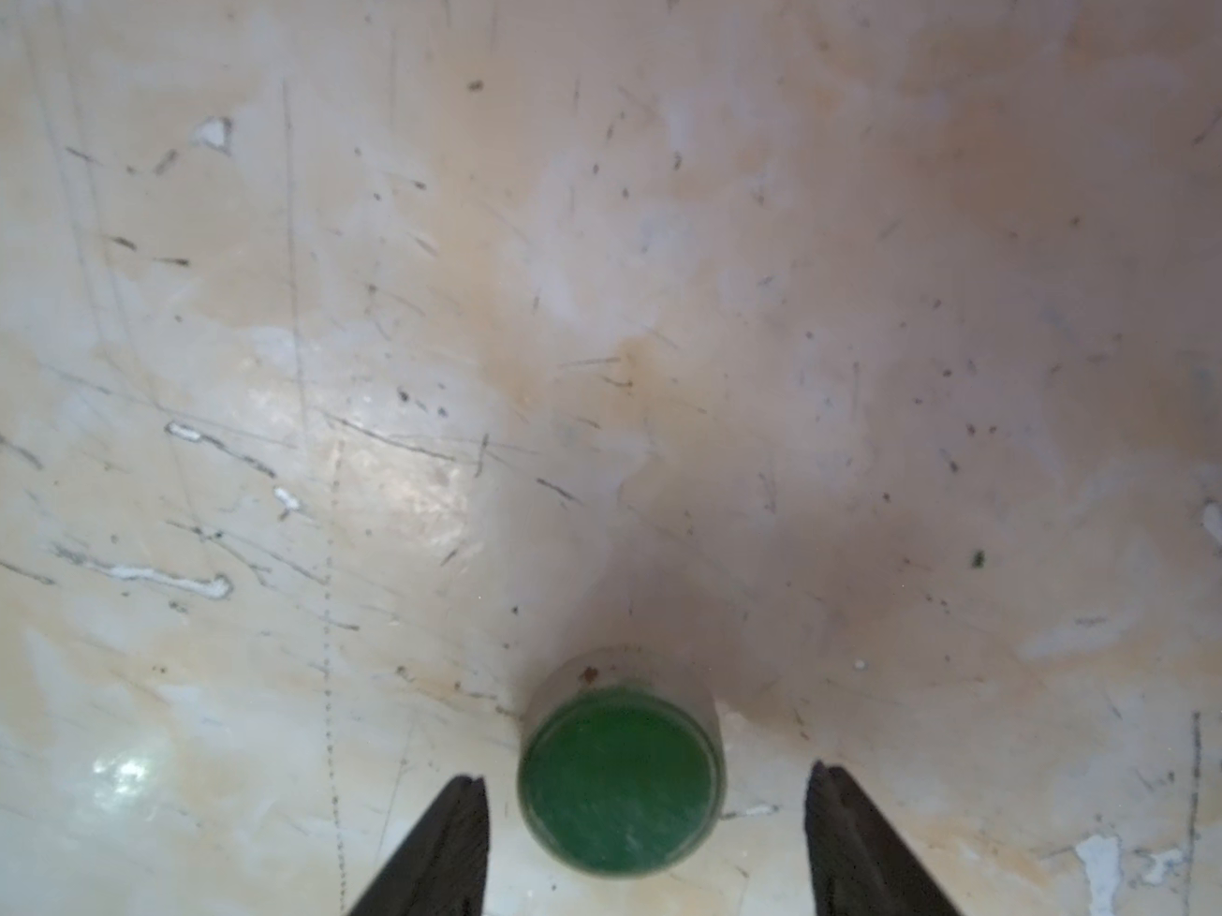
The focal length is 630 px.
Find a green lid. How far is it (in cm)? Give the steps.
Location: (619, 780)
Endpoints: (549, 716), (690, 851)
Size in pixels = sqrt((690 - 549)^2 + (851 - 716)^2) = 195 px
Physical size ≈ 3.1 cm
Depth = focal length * physical size / size in pixels = 630 * 3.1 / 195 = 10.0 cm
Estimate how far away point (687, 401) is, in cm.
9.6
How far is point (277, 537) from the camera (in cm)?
9.9
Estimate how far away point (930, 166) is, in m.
0.089
